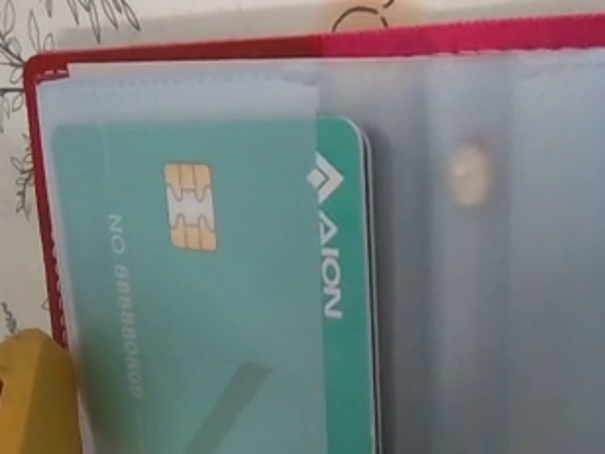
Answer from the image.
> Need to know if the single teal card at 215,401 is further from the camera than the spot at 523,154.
yep
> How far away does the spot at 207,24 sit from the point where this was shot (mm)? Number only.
112
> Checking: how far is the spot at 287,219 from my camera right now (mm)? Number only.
94
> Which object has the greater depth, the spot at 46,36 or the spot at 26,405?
spot at 46,36
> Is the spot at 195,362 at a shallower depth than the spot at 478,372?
nope
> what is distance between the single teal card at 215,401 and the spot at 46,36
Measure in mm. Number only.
70
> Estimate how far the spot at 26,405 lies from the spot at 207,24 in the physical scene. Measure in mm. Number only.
58
